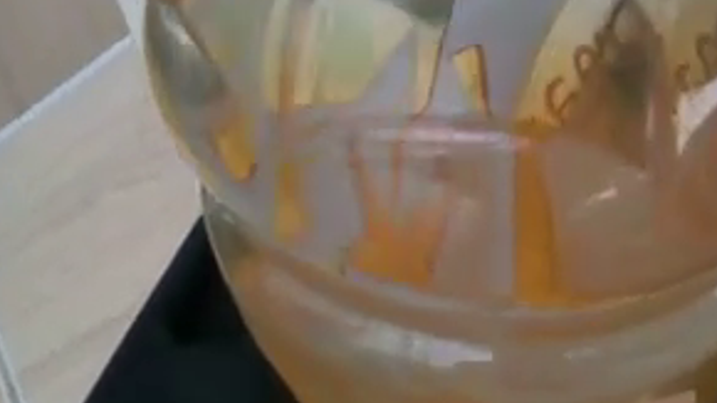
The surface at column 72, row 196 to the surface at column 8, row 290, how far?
6.0 centimeters
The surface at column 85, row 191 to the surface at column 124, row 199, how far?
2.2 centimeters
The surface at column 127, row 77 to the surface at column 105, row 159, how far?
3.3 centimeters
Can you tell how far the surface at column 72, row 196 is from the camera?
33.7 centimeters
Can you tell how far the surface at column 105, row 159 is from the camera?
32.5 centimeters
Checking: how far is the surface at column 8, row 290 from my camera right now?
36.5 centimeters
